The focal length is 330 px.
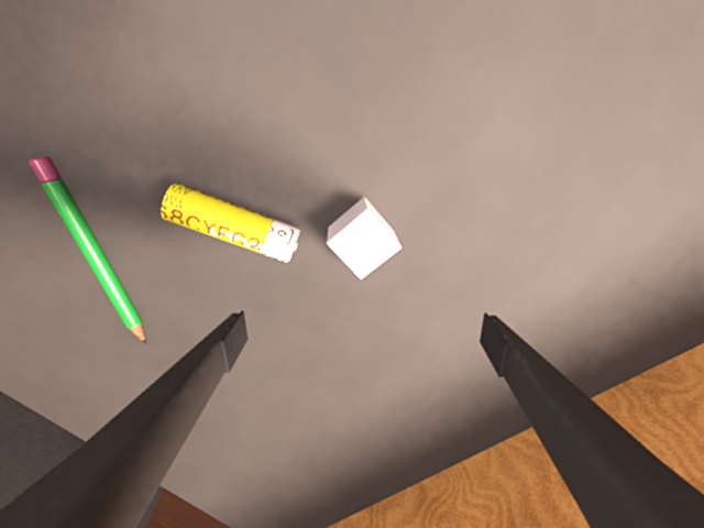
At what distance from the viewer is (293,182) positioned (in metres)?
0.186

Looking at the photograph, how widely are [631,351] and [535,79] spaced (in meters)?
0.211

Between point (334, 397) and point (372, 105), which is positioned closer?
point (372, 105)

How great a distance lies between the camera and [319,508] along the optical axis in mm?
313

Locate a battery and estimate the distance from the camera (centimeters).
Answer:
[229,222], 17.3 centimeters

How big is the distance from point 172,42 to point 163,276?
0.423 ft

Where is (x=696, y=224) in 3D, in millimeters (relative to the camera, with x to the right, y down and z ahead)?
(215, -24, 204)

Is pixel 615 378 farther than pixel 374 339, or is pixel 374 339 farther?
pixel 615 378

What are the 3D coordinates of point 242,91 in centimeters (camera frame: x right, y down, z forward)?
(-5.5, -8.7, 16.6)

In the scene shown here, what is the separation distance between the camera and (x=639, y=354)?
247mm

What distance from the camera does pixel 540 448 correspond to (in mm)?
260

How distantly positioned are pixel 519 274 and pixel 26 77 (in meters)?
0.291

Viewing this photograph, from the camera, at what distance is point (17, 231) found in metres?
0.192

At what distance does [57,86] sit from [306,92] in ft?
0.402

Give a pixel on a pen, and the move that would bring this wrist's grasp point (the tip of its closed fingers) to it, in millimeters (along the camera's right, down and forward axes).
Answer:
(87,242), offset (-155, -35, 69)

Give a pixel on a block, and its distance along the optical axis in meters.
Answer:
[362,238], 0.171 meters

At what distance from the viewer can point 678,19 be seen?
159mm

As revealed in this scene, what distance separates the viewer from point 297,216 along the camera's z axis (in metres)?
0.194

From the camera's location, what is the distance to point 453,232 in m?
0.201

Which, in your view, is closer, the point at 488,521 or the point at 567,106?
the point at 567,106
